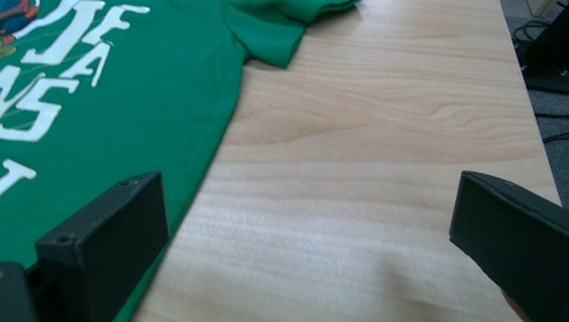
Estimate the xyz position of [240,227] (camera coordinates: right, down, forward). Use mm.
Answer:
(-19, 29, 127)

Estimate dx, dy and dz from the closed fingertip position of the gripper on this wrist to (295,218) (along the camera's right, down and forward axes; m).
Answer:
(-0.004, 0.019, 0.017)

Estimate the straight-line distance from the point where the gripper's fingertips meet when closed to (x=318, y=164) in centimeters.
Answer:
3.3

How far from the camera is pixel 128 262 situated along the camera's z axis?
0.068m

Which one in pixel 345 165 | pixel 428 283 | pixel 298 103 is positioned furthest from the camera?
pixel 298 103

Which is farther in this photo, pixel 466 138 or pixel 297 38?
pixel 297 38

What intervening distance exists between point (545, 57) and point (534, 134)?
1363 millimetres

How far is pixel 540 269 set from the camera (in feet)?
0.205

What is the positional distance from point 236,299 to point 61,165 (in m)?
0.110

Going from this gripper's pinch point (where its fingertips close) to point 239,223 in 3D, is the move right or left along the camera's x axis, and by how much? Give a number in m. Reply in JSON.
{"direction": "left", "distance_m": 0.028}

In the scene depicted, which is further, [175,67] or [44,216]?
[175,67]

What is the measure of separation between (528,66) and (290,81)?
1.400 meters

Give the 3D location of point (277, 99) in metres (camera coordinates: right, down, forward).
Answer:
(-0.004, -0.035, 0.168)

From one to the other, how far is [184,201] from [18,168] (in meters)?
0.087

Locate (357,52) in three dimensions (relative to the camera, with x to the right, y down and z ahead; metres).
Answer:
(0.048, -0.070, 0.190)

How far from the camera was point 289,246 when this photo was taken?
12.3 centimetres

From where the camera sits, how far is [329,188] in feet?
0.449

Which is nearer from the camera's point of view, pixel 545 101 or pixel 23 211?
pixel 23 211

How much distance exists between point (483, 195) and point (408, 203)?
0.060 metres

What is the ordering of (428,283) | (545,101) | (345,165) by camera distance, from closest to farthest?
(428,283)
(345,165)
(545,101)

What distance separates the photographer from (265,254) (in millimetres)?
121

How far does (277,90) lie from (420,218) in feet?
0.337

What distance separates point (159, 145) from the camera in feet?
0.492

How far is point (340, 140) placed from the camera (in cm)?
15.2

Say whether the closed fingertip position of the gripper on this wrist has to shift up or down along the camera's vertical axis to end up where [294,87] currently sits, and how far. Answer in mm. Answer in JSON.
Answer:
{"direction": "up", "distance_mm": 50}

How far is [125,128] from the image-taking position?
156 millimetres

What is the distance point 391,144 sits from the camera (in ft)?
0.493
